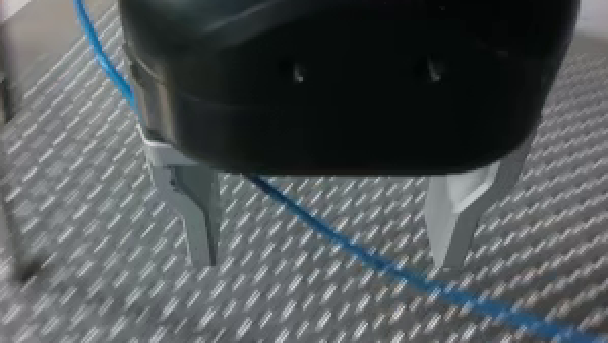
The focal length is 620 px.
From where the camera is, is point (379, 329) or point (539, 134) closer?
point (379, 329)

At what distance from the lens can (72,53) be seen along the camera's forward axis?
48.2cm

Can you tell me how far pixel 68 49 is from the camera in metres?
0.484

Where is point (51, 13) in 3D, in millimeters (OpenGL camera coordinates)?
(-212, 133, -523)

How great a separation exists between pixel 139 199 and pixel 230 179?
62 millimetres

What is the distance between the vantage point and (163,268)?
33.4cm

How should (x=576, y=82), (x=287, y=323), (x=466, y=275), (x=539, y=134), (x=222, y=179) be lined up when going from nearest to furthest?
(x=287, y=323) → (x=466, y=275) → (x=222, y=179) → (x=539, y=134) → (x=576, y=82)

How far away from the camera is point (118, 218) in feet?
1.173

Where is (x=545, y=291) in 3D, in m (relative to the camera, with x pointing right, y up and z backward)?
(0.147, -0.073, -0.381)

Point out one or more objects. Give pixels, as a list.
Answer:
- blue cable (474, 301)

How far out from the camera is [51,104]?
1.403ft

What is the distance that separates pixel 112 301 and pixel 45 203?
0.083 meters

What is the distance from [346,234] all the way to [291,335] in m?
0.088

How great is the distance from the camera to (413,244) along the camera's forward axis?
0.390 metres

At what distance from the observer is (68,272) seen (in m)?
0.319

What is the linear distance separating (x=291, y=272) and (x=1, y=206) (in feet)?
0.512

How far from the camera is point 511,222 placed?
16.80 inches

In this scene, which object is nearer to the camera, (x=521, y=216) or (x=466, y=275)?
(x=466, y=275)
